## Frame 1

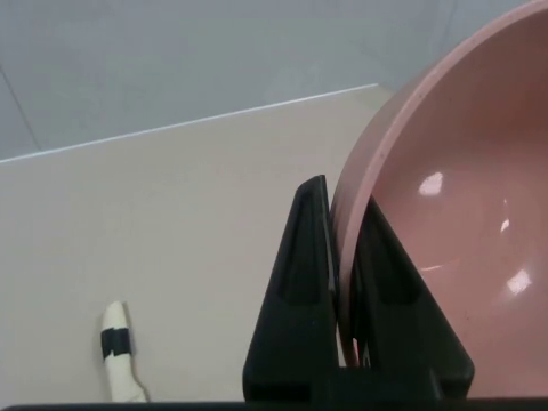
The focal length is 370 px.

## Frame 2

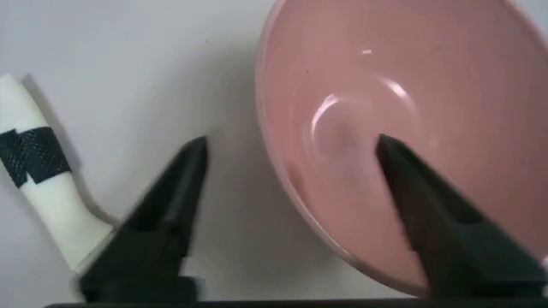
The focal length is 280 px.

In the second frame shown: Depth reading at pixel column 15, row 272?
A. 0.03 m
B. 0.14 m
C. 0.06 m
B
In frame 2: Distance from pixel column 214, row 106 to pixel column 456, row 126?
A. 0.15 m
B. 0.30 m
A
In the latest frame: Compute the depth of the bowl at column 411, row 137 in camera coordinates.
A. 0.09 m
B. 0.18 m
B
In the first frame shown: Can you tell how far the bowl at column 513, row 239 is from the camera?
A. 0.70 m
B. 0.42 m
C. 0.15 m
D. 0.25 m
C
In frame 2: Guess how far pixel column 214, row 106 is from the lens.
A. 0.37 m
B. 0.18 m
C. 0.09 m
B
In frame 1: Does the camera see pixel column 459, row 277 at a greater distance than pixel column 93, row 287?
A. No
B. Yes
A
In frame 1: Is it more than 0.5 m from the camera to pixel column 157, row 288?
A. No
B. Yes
A
